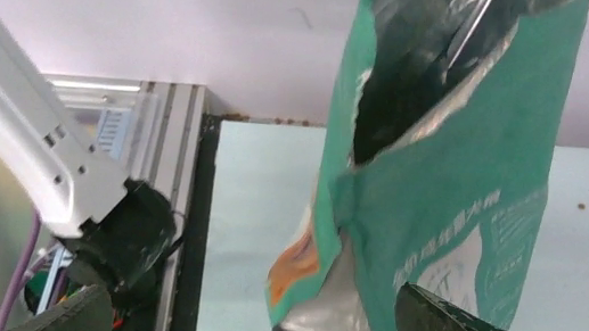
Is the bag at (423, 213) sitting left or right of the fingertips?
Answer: That's right.
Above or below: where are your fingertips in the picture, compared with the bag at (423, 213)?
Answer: In the picture, the fingertips are below the bag at (423, 213).
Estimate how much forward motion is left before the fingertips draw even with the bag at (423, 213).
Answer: Still 3.7cm.
